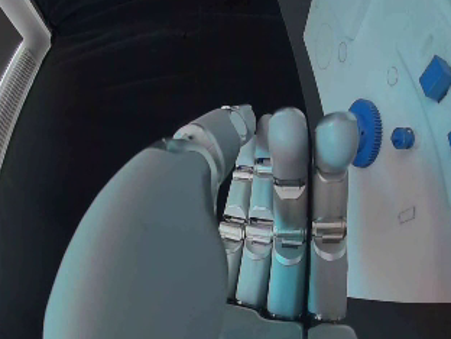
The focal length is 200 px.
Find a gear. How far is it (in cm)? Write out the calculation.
Position in the image: (364, 119)
Opposite edges: (365, 98), (368, 165)
Size in the image = √((368 - 365)² + (165 - 98)²) = 67 px
Physical size ≈ 5.5 cm
Depth = focal length × physical size / size in the image = 200 × 5.5 / 67 = 16.4 cm
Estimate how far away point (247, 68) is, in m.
0.739
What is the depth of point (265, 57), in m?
0.740
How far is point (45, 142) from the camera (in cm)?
85.9
